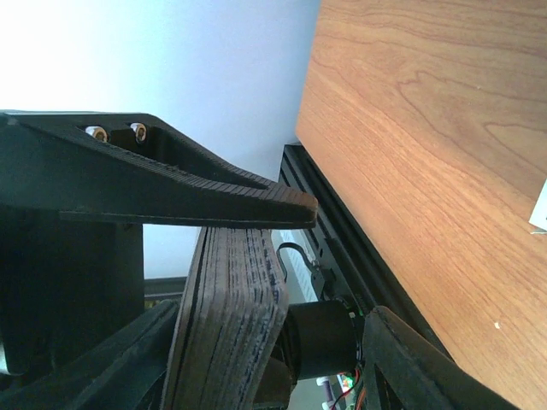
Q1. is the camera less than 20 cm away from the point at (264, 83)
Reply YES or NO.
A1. NO

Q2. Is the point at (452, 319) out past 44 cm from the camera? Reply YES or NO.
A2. NO

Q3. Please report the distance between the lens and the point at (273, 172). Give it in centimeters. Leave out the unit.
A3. 54.5

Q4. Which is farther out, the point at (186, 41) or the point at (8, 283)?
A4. point at (186, 41)

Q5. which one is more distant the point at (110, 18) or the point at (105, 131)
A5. point at (110, 18)

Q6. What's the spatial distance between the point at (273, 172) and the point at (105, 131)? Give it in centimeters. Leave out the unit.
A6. 45.6

